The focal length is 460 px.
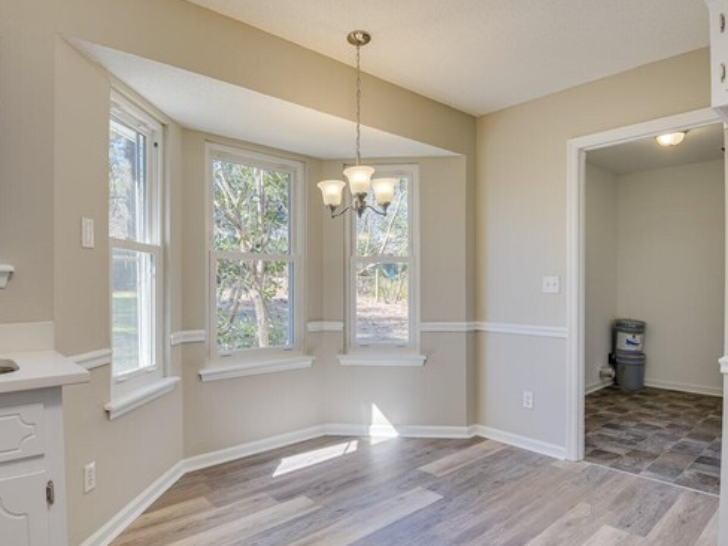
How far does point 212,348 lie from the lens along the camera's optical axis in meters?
3.13

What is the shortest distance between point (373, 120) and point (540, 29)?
1.08 m

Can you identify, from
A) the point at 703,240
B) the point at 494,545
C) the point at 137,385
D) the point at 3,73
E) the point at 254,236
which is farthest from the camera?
the point at 703,240

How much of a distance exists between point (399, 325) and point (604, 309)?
9.78 ft

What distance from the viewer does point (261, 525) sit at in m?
2.30

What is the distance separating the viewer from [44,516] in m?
1.29

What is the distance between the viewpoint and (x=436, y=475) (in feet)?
9.55

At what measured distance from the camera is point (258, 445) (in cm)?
327

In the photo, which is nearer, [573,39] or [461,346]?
[573,39]

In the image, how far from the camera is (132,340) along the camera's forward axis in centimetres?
259

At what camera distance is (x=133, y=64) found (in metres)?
2.15

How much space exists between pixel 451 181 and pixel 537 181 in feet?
2.14

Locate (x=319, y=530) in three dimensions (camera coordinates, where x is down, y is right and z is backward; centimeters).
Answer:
(127, -22, -227)

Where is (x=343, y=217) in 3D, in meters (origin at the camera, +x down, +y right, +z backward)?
(-0.45, -0.16, -3.68)

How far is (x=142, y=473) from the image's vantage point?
250 centimetres

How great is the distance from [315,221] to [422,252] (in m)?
0.89

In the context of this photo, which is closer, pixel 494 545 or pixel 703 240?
pixel 494 545

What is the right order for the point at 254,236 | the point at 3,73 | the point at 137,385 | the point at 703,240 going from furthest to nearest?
the point at 703,240 > the point at 254,236 > the point at 137,385 > the point at 3,73

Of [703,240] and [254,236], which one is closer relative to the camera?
[254,236]

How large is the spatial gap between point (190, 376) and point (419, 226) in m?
2.01

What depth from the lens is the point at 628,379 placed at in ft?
17.0

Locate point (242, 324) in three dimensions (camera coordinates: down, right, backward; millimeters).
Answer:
(372, -878, -3316)

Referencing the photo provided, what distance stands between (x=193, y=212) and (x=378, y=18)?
1631mm
